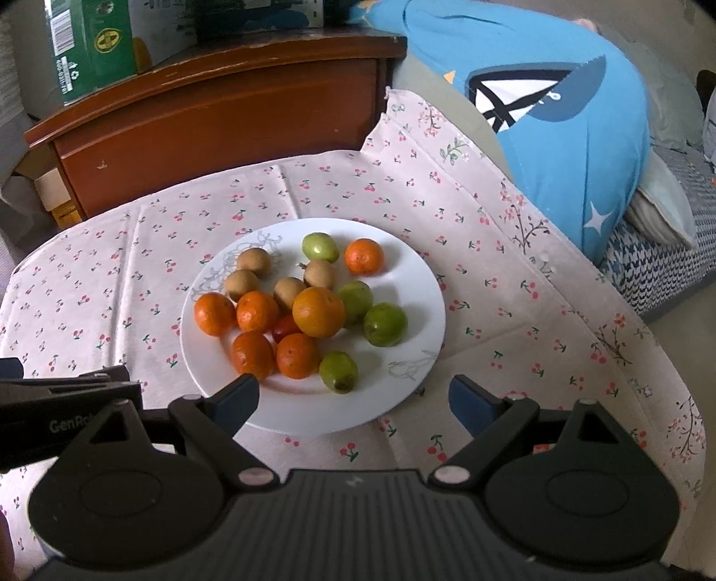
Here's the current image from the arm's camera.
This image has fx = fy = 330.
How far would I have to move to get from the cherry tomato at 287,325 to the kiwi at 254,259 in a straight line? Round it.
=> 7cm.
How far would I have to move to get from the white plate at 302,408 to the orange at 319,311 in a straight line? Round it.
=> 6cm.
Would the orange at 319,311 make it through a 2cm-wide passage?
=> No.
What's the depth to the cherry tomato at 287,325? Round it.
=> 23cm.
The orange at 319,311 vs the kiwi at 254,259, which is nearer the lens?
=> The orange.
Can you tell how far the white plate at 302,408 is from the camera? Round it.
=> 20cm.
